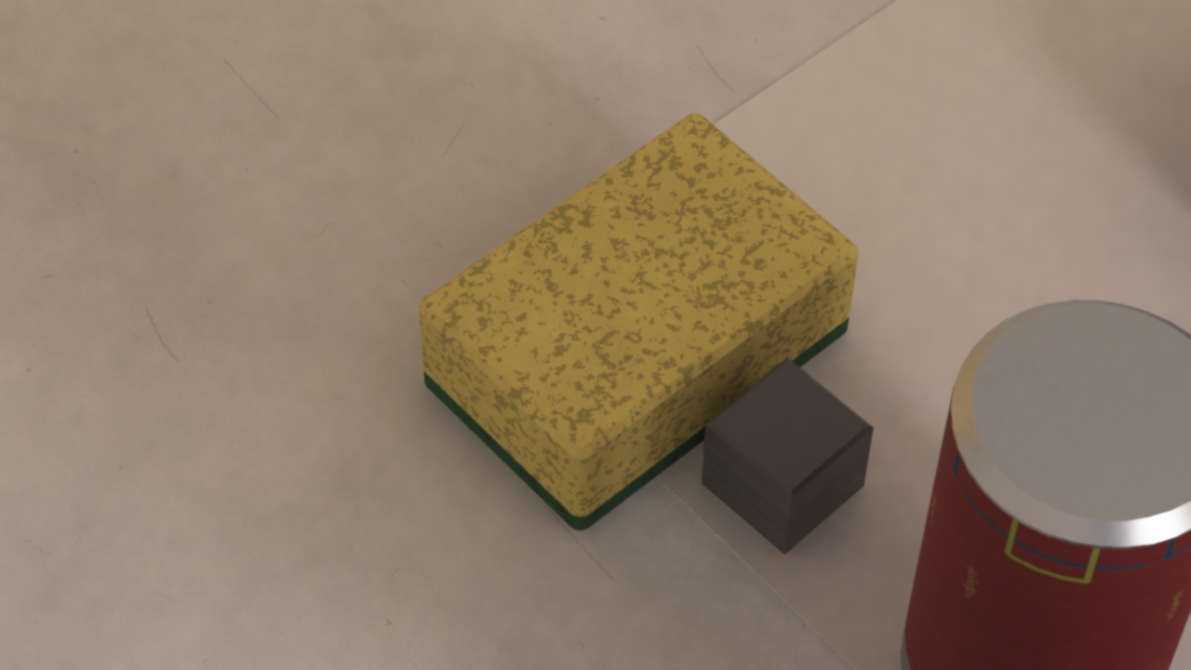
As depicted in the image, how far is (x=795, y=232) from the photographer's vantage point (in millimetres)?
733

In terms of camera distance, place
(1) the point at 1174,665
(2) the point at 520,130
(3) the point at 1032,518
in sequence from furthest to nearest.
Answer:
(2) the point at 520,130 > (1) the point at 1174,665 > (3) the point at 1032,518

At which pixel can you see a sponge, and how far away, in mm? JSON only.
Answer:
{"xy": [635, 317], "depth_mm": 716}

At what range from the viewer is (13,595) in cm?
71.1

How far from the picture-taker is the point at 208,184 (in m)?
0.79

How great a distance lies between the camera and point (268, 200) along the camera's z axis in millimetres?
788

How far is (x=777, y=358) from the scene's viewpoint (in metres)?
0.74

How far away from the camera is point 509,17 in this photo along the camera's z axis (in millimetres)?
829

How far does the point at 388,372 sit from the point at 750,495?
111 millimetres

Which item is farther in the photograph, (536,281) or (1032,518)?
(536,281)

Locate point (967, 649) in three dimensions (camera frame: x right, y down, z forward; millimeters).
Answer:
(88, 75, 642)

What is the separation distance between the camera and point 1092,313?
2.016 ft

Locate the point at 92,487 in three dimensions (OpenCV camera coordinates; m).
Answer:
(-0.136, 0.041, 0.730)

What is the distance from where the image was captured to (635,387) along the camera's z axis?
0.70 m

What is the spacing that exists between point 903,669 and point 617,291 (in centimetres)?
12.5

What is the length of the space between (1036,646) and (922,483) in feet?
0.37

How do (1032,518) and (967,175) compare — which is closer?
(1032,518)

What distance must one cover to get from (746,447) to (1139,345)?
0.13 metres
